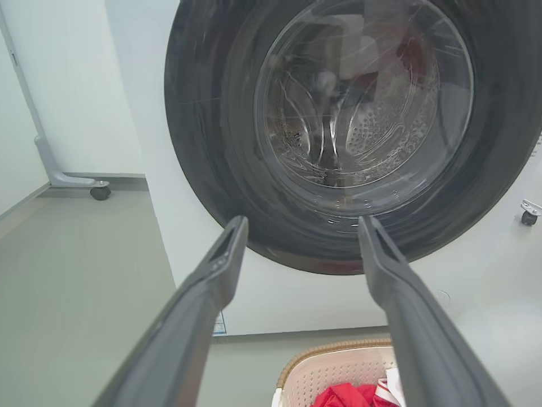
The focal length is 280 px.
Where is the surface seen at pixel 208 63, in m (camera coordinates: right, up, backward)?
(-0.068, 0.155, -0.317)

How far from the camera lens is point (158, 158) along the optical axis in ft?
1.328

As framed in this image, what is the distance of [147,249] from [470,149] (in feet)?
2.697

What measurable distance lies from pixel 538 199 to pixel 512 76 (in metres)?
1.308

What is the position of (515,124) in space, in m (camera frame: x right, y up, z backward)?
(0.329, 0.108, -0.334)

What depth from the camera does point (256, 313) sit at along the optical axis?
0.572 m

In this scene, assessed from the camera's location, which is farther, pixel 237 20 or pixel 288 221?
pixel 288 221

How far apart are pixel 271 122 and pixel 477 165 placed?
310mm

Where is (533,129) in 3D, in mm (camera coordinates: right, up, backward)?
(352, 101, -327)

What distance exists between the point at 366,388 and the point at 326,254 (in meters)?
0.240

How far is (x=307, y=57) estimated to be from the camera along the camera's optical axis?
0.353 m

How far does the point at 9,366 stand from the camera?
0.537 m

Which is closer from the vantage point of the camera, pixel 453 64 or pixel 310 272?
pixel 453 64

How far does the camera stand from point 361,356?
17.93 inches

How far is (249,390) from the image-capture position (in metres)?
0.508

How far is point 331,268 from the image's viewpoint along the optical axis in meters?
0.457

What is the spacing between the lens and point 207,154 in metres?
0.379

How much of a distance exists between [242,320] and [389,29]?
0.571 metres

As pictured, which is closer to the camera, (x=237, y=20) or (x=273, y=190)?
(x=237, y=20)

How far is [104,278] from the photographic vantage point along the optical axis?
742 millimetres

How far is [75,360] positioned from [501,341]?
37.86 inches
